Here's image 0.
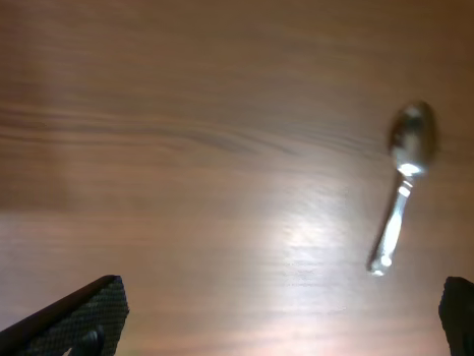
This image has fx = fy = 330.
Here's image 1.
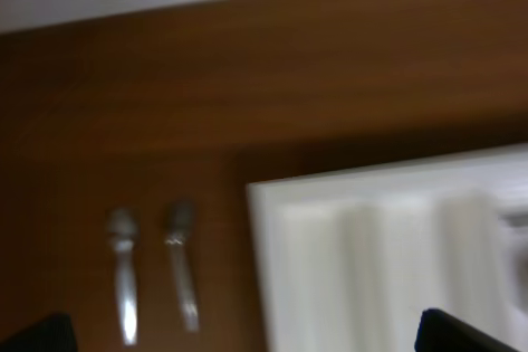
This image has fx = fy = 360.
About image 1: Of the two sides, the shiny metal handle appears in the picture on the left.
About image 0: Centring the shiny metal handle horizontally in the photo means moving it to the left.
